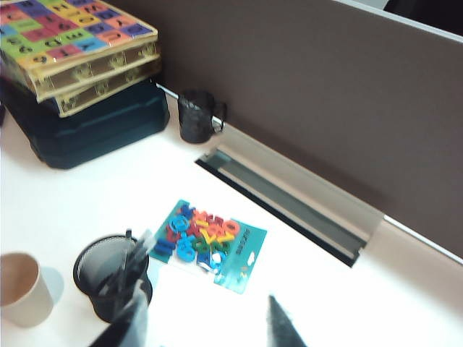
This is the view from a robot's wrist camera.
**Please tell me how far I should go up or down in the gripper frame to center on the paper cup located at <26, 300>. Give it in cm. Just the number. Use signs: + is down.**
25.1

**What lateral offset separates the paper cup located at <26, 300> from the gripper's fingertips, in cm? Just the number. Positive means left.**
24.3

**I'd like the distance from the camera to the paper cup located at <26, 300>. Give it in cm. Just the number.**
39.0

